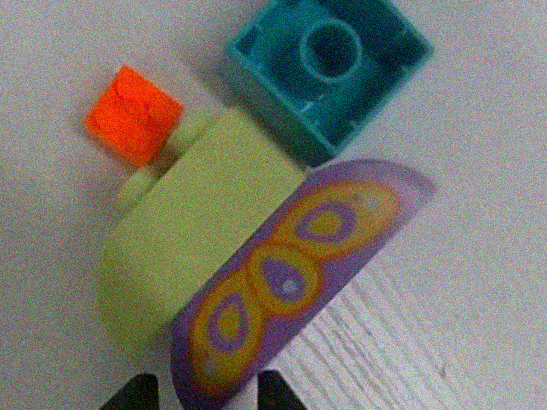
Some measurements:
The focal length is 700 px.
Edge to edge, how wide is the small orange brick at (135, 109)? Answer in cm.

My estimate is 1.6 cm.

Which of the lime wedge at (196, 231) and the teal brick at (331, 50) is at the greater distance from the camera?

The more distant is the teal brick.

